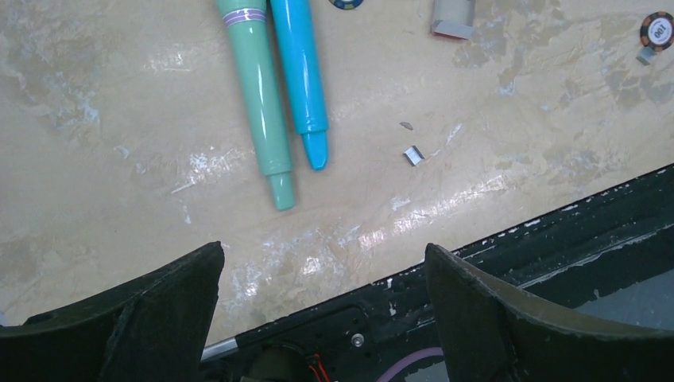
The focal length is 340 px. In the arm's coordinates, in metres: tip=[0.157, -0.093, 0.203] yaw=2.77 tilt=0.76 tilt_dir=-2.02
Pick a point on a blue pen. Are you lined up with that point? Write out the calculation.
Blue pen: pixel (300, 64)
Where the gripper would land if lowered straight down: (317, 201)
Offset right in the picture ≈ -0.015 m
Offset up in the picture ≈ 0.125 m
Picture right, in the arm's axes = (cos(yaw), sin(yaw)) = (cos(2.77), sin(2.77)) = (-0.932, 0.363)
Picture up, in the arm's axes = (-sin(yaw), cos(yaw)) = (-0.363, -0.932)
Move = offset right · picture right + offset up · picture up = -0.015 · (-0.932, 0.363) + 0.125 · (-0.363, -0.932) = (-0.031, -0.122) m
Goal = tip + move = (0.157, -0.093) + (-0.031, -0.122) = (0.126, -0.215) m
Length of the move = √((-0.031)² + (-0.122)²) = 0.126 m
Lined up (within 0.02 m)? 0.126 ≥ 0.02, so no
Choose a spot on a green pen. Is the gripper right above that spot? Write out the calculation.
Green pen: pixel (246, 29)
Where the gripper would land if lowered straight down: (317, 201)
Offset right in the picture ≈ -0.061 m
Offset up in the picture ≈ 0.150 m
Picture right, in the arm's axes = (cos(yaw), sin(yaw)) = (cos(2.77), sin(2.77)) = (-0.932, 0.363)
Picture up, in the arm's axes = (-sin(yaw), cos(yaw)) = (-0.363, -0.932)
Move = offset right · picture right + offset up · picture up = -0.061 · (-0.932, 0.363) + 0.150 · (-0.363, -0.932) = (0.002, -0.162) m
Goal = tip + move = (0.157, -0.093) + (0.002, -0.162) = (0.159, -0.255) m
Length of the move = √(0.002² + (-0.162)²) = 0.162 m
Lined up (within 0.02 m)? 0.162 ≥ 0.02, so no
